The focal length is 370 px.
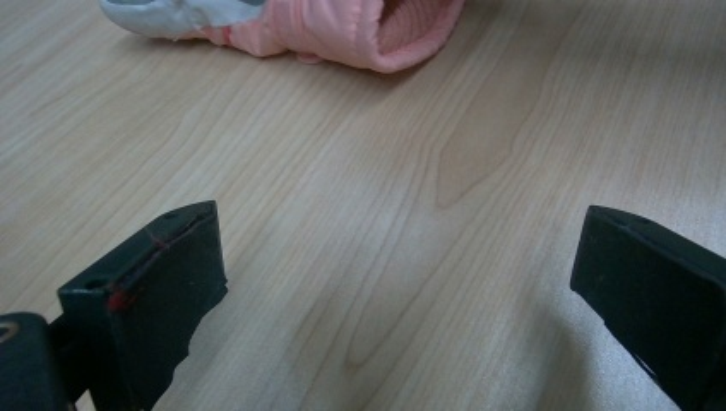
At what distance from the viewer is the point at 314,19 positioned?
5.97 inches

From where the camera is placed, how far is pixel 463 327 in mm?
106

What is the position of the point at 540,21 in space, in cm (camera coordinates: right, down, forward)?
(8.1, -8.4, 16.8)

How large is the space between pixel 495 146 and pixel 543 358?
74 mm

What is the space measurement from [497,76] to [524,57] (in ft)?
0.05

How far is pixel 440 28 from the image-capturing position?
6.74 inches

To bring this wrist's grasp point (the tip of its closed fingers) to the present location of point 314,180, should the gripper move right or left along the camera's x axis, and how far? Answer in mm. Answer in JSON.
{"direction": "left", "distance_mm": 29}

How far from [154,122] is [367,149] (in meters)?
0.11

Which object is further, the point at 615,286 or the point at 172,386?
the point at 172,386

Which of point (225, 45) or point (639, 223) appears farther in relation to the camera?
point (225, 45)

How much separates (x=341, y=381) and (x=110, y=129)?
0.557 feet

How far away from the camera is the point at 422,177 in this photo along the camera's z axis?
0.445 ft

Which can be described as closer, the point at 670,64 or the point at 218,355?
the point at 218,355

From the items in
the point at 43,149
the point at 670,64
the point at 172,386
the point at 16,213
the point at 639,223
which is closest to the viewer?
the point at 639,223

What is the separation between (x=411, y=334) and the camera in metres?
0.11

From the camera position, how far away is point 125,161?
0.559 ft

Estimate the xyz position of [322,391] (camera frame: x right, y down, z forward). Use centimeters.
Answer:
(-1.1, 5.2, 10.5)

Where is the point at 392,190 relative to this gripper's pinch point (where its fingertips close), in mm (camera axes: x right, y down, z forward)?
(1, -13, 22)

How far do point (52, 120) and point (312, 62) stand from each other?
0.14 m

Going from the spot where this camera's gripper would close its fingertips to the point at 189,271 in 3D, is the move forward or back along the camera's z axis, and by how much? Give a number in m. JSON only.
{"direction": "back", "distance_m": 0.036}

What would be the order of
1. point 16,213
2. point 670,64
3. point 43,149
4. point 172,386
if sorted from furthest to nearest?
point 43,149 → point 16,213 → point 670,64 → point 172,386

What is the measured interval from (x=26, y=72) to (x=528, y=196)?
0.30 m

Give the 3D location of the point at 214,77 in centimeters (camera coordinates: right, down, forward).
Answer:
(-7.7, -6.6, 19.1)

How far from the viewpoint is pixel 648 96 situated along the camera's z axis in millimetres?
136

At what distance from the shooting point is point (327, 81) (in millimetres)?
173

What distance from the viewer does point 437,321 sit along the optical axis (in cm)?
10.9

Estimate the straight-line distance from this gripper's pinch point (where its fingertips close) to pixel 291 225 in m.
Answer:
0.04
